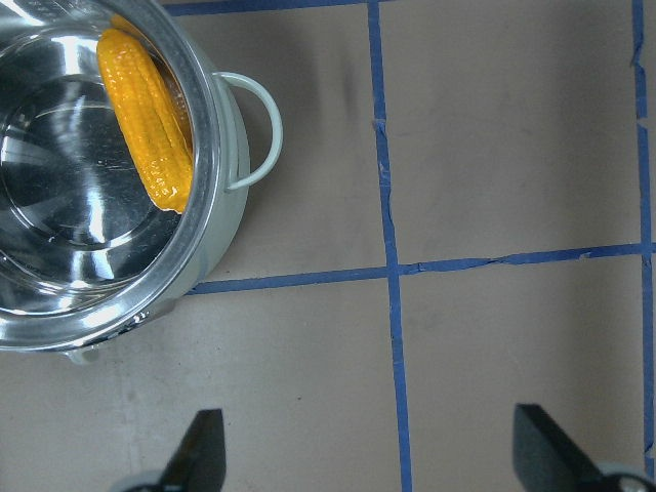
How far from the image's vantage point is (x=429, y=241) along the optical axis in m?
0.42

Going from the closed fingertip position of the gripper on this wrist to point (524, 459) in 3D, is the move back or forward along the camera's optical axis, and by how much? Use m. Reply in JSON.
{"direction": "back", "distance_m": 0.022}

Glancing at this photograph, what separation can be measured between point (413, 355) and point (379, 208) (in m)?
0.14

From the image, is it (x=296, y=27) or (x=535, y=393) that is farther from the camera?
(x=535, y=393)

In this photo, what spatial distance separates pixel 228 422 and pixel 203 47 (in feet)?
1.08

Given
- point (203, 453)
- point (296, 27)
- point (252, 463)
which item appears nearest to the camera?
point (203, 453)

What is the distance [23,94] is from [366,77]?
27.4 centimetres

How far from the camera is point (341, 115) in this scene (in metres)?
0.41

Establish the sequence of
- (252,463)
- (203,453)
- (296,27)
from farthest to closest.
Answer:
(252,463), (296,27), (203,453)

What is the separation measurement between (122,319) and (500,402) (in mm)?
343

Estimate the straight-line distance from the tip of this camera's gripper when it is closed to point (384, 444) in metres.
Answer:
0.31

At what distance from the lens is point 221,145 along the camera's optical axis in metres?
0.25

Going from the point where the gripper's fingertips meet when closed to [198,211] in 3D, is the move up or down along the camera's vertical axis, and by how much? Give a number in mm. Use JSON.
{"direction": "up", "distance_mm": 76}

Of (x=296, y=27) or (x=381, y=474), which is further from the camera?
(x=381, y=474)

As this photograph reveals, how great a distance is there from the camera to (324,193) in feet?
1.37

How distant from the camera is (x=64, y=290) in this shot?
34.5 centimetres

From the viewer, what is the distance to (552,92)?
0.42 metres

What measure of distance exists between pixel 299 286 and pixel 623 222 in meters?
0.30

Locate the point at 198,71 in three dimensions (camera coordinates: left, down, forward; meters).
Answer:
(0.072, -0.092, 0.252)

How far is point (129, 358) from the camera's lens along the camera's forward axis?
421 mm

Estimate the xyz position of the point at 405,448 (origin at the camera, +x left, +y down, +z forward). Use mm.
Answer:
(-66, 191, 439)

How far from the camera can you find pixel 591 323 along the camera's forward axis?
439mm

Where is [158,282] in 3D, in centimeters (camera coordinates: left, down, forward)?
(9.5, 2.1, 25.5)

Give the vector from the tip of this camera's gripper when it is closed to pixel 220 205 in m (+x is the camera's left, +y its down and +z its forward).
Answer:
(0.074, -0.081, 0.105)

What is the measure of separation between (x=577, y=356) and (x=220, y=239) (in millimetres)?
347

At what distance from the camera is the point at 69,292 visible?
0.34m

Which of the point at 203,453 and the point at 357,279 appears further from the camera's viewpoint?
the point at 357,279
